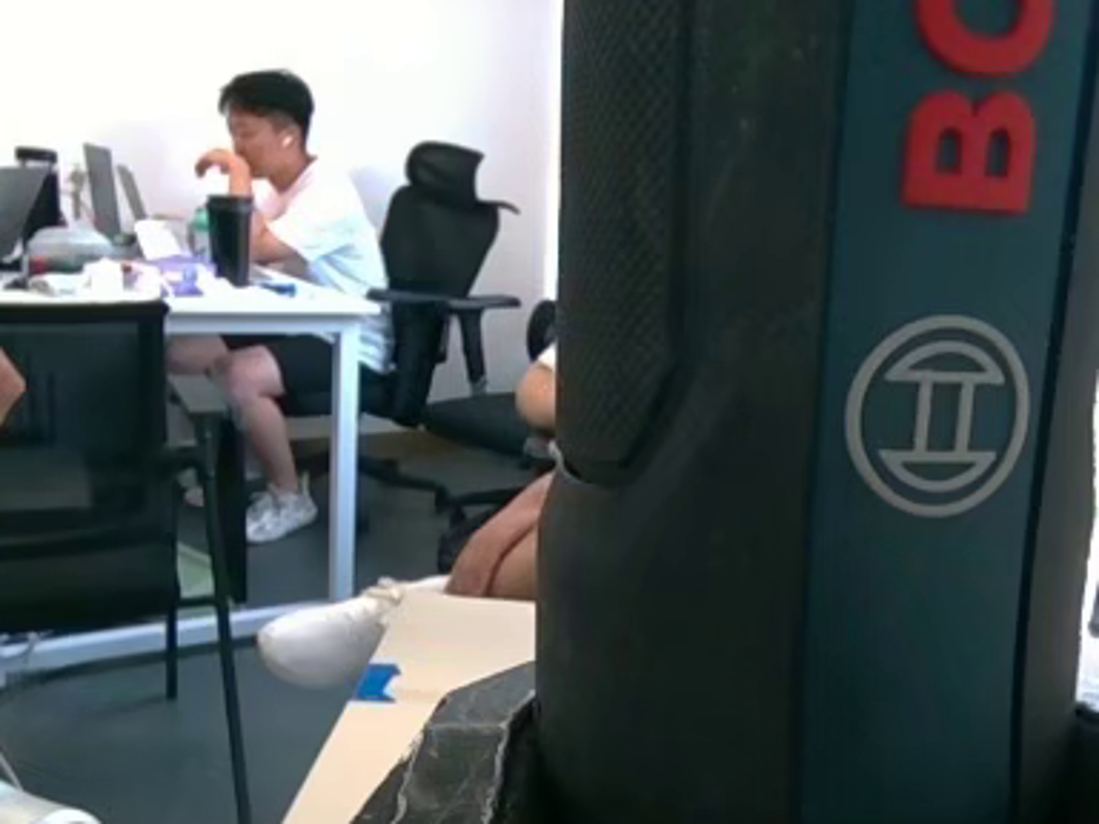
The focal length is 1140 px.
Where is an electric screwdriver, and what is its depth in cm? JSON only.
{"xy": [845, 104], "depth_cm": 5.9}
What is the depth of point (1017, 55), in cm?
6.1
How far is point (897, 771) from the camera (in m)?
0.069
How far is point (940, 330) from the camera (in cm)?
6.3
